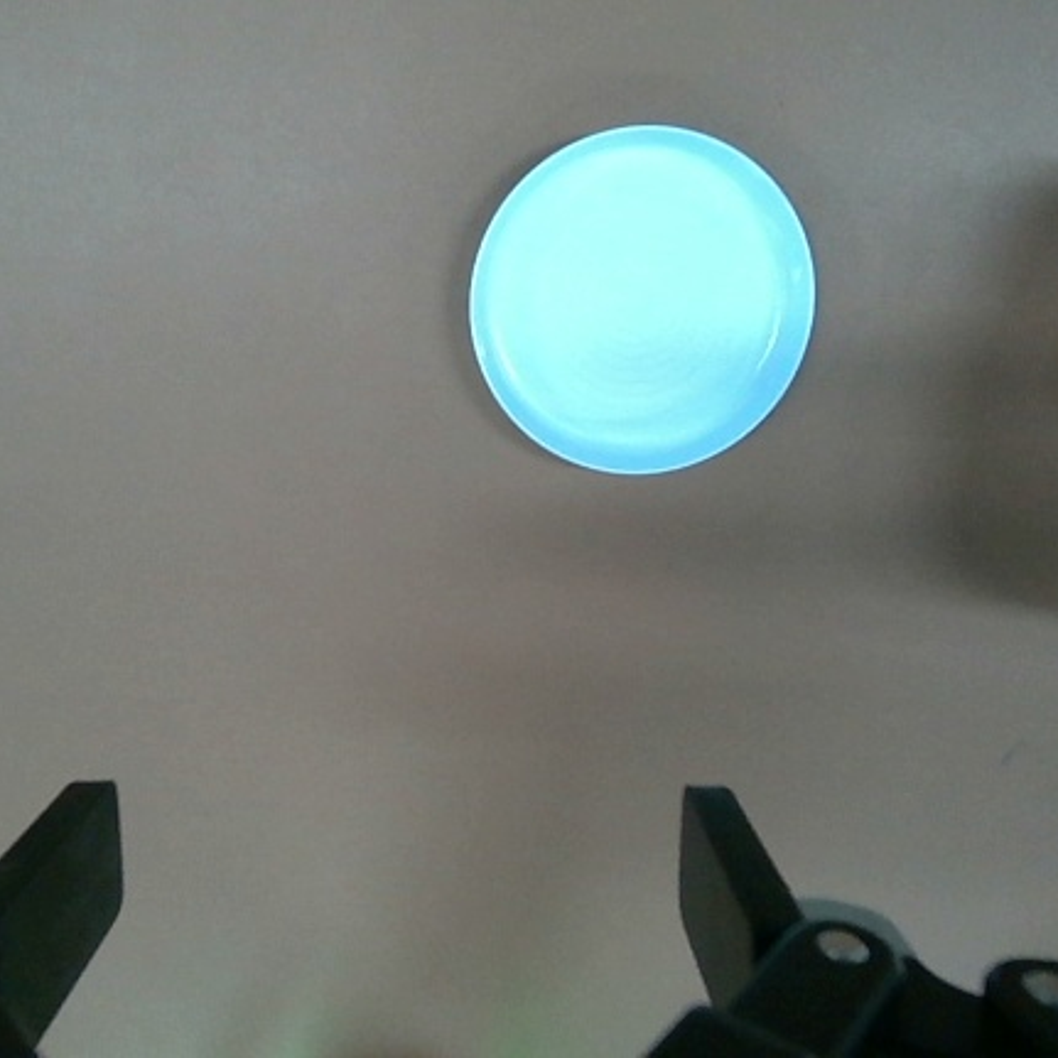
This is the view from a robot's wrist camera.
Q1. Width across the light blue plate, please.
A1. 18.5 cm

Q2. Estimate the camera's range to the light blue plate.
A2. 52.7 cm

